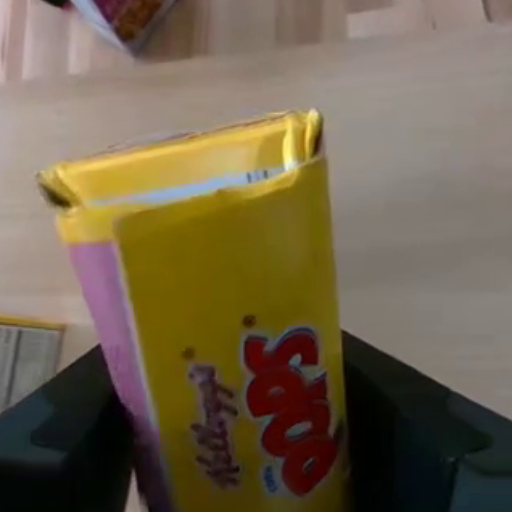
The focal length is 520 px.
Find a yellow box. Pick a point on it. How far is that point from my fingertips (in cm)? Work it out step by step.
Where the fingertips would meet: pixel (237, 350), depth ≈ 11.0 cm
Yellow box: pixel (194, 221), depth ≈ 6.2 cm
Ahead = object depth - fingertip depth = 6.2 - 11.0 = -4.8 cm
Right of the fingertips ≈ -0.9 cm
Down from the fingertips ≈ -2.4 cm
Straight-line distance = √(ahead² + right² + down²) = √((-4.8)² + (-0.9)² + (-2.4)²) = 5.4 cm
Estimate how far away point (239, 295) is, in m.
0.065
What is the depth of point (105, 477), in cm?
7.0
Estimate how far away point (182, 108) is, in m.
0.240
